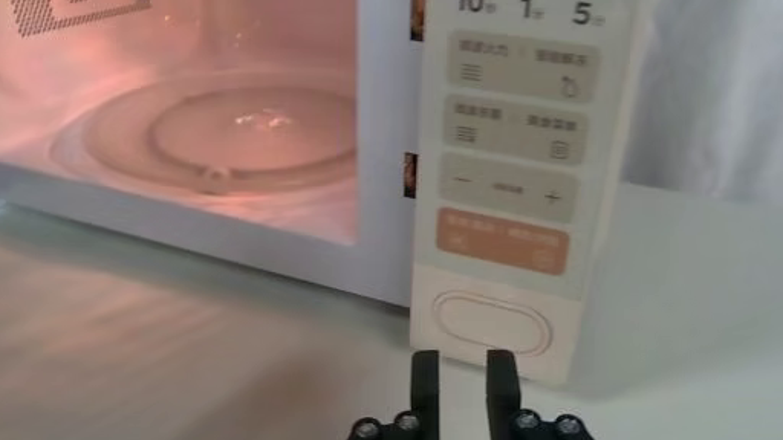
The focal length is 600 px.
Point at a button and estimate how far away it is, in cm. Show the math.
Position in the image: (500, 185)
Opposite edges: (441, 173), (574, 200)
Span in the image = √((574 - 441)² + (200 - 173)²) = 136 px
True span ≈ 5.7 cm
Depth = focal length · true span / span in the image = 600 · 5.7 / 136 = 25.1 cm
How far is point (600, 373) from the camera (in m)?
0.32
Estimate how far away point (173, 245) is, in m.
0.38
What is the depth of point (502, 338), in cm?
28.8
